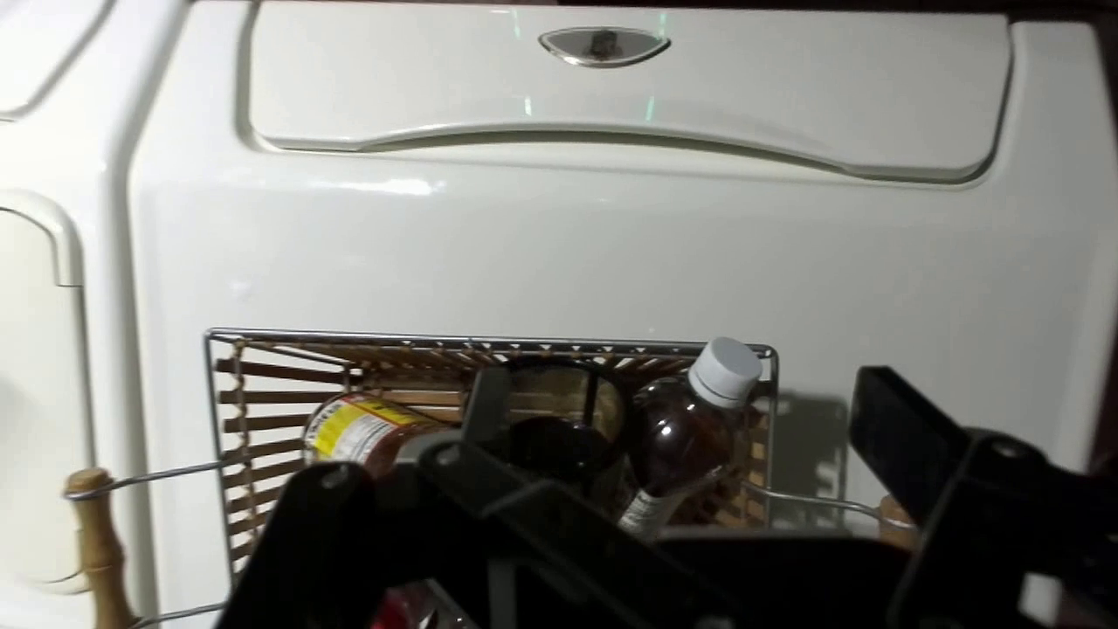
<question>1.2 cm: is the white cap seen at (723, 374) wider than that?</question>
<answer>Yep</answer>
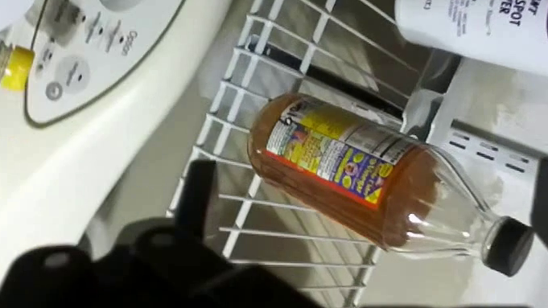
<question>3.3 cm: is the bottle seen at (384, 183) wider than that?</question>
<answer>Yep</answer>
